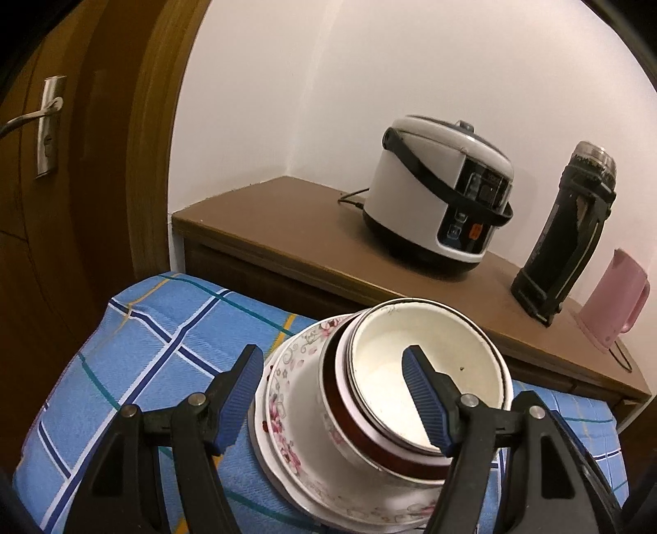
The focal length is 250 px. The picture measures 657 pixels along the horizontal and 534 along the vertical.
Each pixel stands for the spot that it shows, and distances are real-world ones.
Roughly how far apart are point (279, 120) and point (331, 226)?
28.6 cm

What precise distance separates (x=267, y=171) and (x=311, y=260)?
13.43 inches

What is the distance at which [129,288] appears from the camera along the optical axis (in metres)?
0.224

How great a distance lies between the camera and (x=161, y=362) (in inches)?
6.49

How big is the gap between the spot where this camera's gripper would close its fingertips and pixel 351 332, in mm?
17

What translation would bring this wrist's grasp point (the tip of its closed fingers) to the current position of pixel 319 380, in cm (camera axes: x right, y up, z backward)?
(-0.6, -1.5, 0.9)

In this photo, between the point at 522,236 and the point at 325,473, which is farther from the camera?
the point at 522,236

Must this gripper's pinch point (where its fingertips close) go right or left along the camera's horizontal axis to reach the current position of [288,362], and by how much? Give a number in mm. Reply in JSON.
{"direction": "left", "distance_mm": 30}

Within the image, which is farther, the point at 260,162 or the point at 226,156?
the point at 260,162

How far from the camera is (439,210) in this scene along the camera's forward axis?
278 millimetres

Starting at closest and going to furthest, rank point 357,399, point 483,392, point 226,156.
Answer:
1. point 357,399
2. point 483,392
3. point 226,156

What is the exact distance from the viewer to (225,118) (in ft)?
0.965

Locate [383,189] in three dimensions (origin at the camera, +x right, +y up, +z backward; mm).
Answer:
(72, 127, -322)

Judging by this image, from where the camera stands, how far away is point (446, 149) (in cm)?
24.2

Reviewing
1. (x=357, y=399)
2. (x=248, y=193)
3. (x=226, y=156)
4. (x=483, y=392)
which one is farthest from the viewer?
(x=248, y=193)

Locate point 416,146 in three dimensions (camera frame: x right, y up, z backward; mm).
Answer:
(105, 166, -262)

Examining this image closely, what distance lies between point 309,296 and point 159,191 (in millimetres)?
226

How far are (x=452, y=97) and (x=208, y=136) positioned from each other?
549 millimetres

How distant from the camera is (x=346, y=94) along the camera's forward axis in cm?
49.4

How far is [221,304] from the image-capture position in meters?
0.240

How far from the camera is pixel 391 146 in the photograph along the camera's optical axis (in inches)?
11.33

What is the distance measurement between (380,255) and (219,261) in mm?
217

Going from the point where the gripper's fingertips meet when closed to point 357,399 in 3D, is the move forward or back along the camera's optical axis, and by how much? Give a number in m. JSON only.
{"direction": "back", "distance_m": 0.021}

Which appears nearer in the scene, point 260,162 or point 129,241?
point 129,241

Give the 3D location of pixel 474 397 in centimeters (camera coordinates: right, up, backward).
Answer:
(5.2, -4.1, -7.3)

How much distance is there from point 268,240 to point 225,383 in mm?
229

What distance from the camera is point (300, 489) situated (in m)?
0.102
